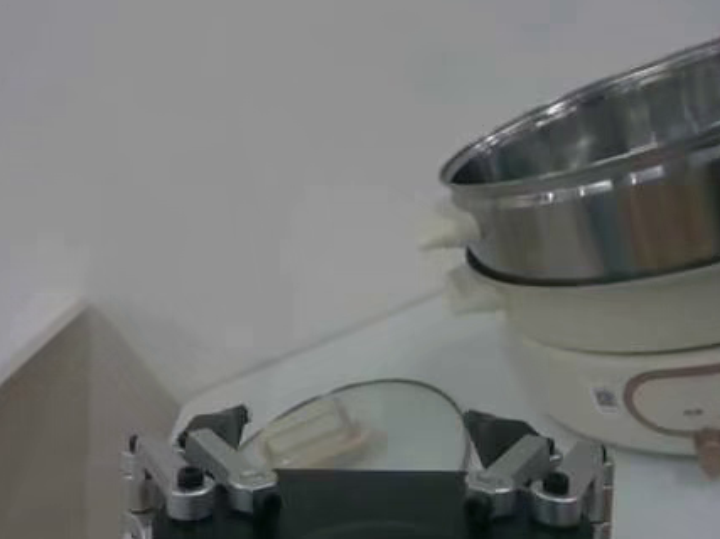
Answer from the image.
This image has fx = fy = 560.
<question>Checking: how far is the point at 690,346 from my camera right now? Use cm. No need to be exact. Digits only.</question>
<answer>35</answer>
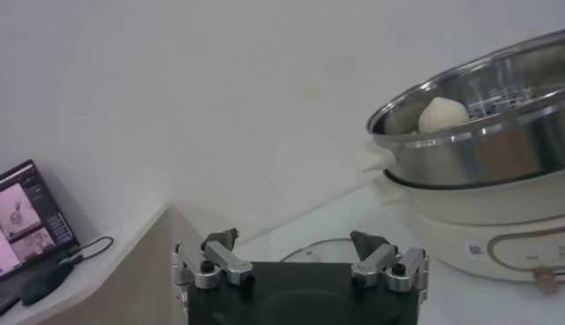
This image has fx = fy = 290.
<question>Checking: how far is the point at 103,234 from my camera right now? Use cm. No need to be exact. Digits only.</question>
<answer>78</answer>
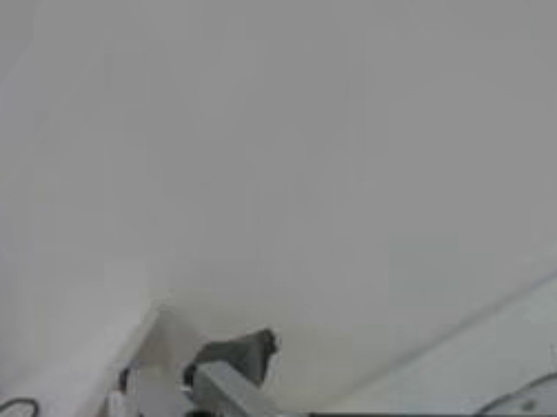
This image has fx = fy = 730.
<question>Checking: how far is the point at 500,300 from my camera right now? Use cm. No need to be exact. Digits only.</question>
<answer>75</answer>
